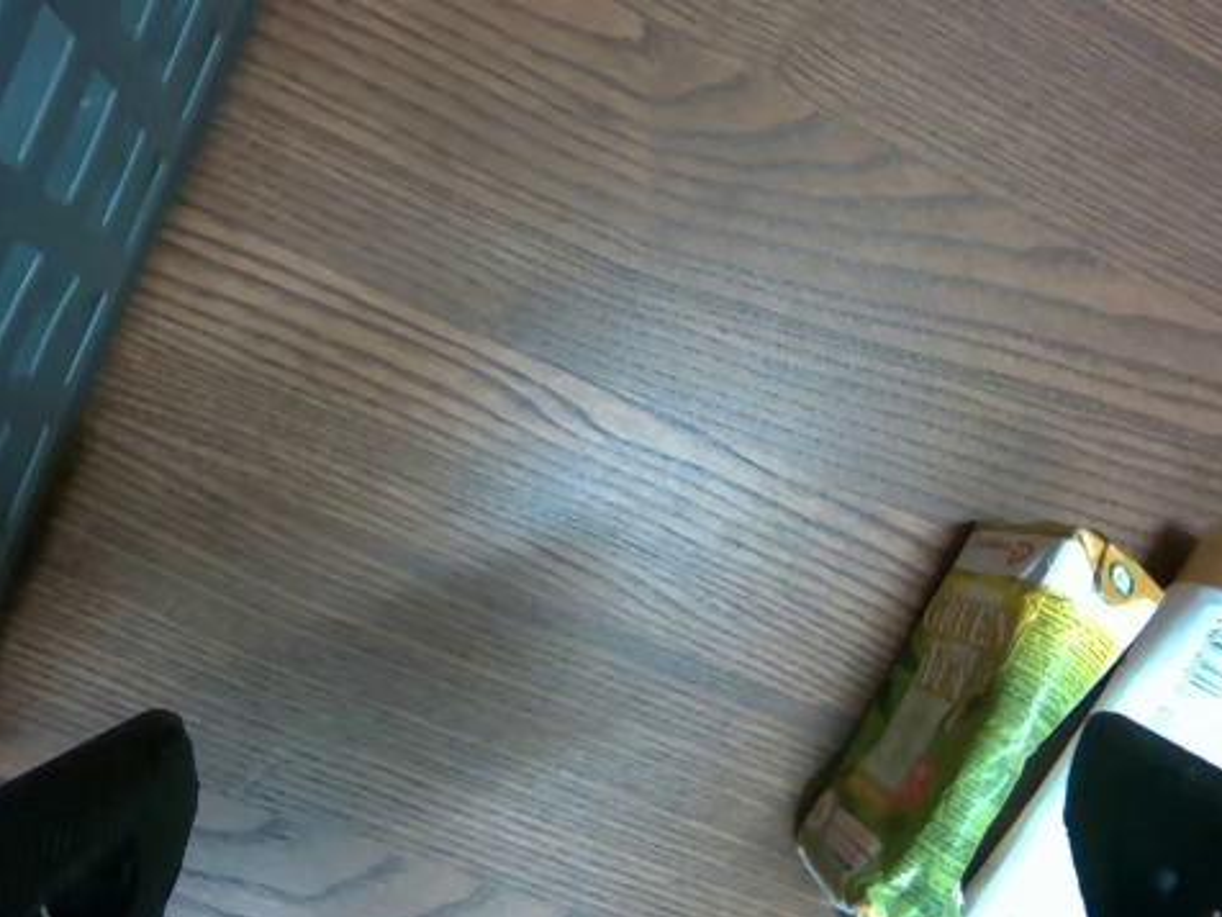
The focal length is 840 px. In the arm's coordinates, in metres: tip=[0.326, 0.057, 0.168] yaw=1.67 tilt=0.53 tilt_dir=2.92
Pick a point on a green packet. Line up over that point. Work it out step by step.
Green packet: at (1043, 602)
Spot straight below the gripper: (513, 592)
Offset right in the picture ≈ 0.151 m
Offset up in the picture ≈ 0.002 m
Picture right, in the arm's axes = (cos(yaw), sin(yaw)) = (cos(1.67), sin(1.67)) = (-0.099, 0.995)
Picture up, in the arm's axes = (-sin(yaw), cos(yaw)) = (-0.995, -0.099)
Move = offset right × picture right + offset up × picture up = 0.151 × (-0.099, 0.995) + 0.002 × (-0.995, -0.099) = (-0.017, 0.150) m
Target = tip + move = (0.326, 0.057) + (-0.017, 0.150) = (0.309, 0.207) m
Length of the move = √((-0.017)² + 0.150²) = 0.151 m
Lined up before moving (within 0.02 m)? 0.151 ≥ 0.02, so no
